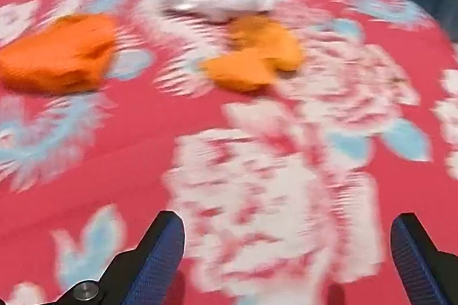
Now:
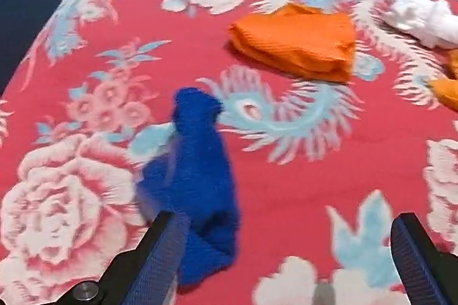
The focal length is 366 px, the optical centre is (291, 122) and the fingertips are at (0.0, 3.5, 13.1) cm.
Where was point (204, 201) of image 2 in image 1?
out of view
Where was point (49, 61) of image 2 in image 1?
out of view
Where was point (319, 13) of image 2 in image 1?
[86, 18]
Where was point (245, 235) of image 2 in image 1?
out of view
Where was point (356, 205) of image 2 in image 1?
[82, 225]
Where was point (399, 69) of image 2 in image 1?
[170, 57]
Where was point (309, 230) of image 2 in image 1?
[37, 255]
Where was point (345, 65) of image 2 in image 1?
[86, 72]
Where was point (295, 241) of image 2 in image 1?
[24, 268]
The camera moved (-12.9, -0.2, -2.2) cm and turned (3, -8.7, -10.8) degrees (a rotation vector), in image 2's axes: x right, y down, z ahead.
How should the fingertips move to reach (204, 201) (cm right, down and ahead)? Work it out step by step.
In image 1: out of view, so can't triangulate
Depth: about 14.5 cm
Right of the camera: about -3.6 cm
Down from the camera: about 3.3 cm
Offset = (right, down, depth) - fingertips = (-3.6, 3.3, 14.5) - (0.0, 3.5, 13.1) = (-3.6, -0.2, 1.4) cm
Between the fingers? maybe
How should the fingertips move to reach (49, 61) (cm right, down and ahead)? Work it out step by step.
In image 1: out of view, so can't triangulate
Depth: about 22.7 cm
Right of the camera: about -18.1 cm
Down from the camera: about -4.6 cm
Offset = (right, down, depth) - fingertips = (-18.1, -4.6, 22.7) - (0.0, 3.5, 13.1) = (-18.1, -8.1, 9.6) cm
Between the fingers? no
